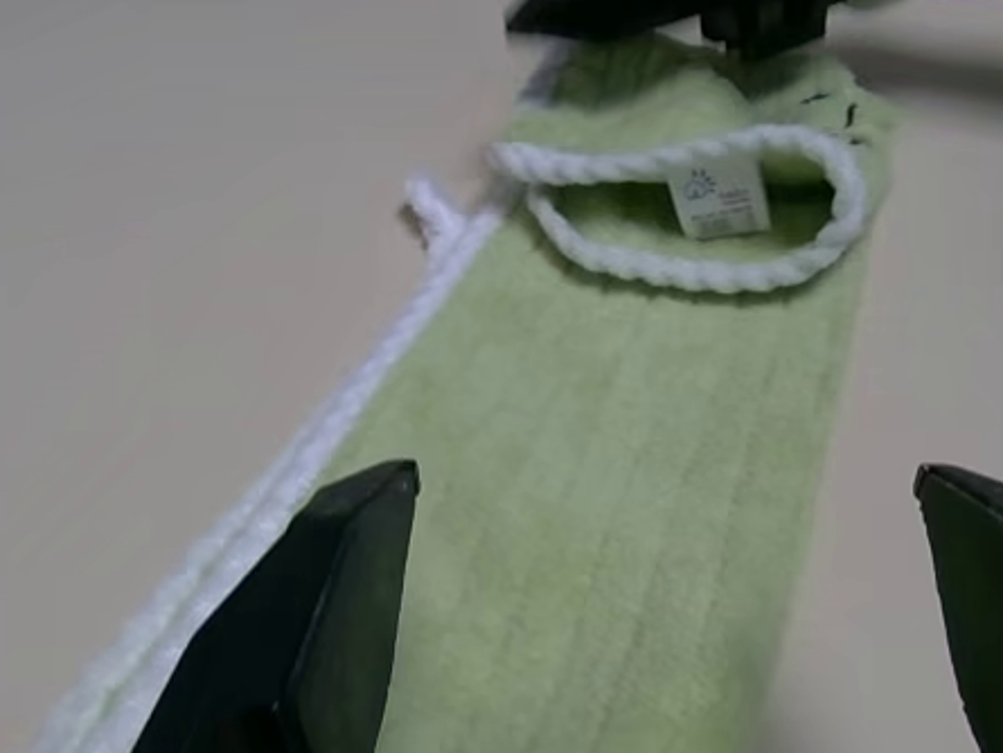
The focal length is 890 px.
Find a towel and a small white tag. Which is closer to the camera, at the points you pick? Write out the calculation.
Towel: at (616, 433), depth ≈ 23.4 cm
Small white tag: at (715, 192), depth ≈ 26.7 cm
Depths: 23.4 < 26.7
Closer to the camera: towel
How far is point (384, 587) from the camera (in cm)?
10.6
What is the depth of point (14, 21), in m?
0.440
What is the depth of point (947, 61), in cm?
38.6
